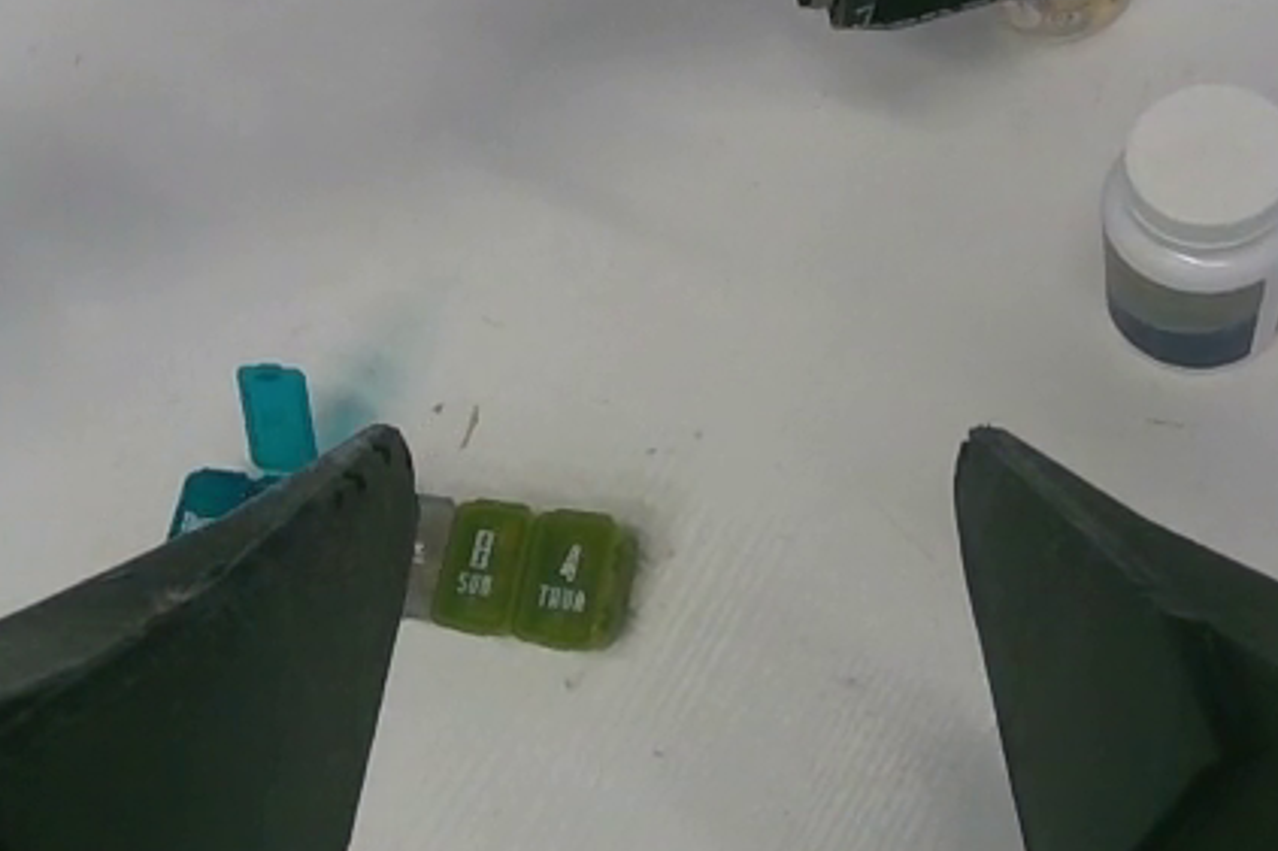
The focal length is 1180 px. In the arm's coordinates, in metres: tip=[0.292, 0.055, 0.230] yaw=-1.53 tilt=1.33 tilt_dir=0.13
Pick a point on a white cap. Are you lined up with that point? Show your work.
White cap: pixel (1215, 152)
Going straight down, the gripper lands at: (935, 679)
Gap right in the picture ≈ 0.087 m
Gap up in the picture ≈ 0.105 m
Picture right, in the arm's axes = (cos(yaw), sin(yaw)) = (cos(-1.53), sin(-1.53)) = (0.041, -0.999)
Picture up, in the arm's axes = (-sin(yaw), cos(yaw)) = (0.999, 0.041)
Move = gap right × picture right + gap up × picture up = 0.087 × (0.041, -0.999) + 0.105 × (0.999, 0.041) = (0.108, -0.083) m
New position = tip + move = (0.292, 0.055) + (0.108, -0.083) = (0.400, -0.028) m
Length of the move = √(0.108² + (-0.083)²) = 0.136 m
Lined up (within 0.02 m)? 0.136 ≥ 0.02, so no
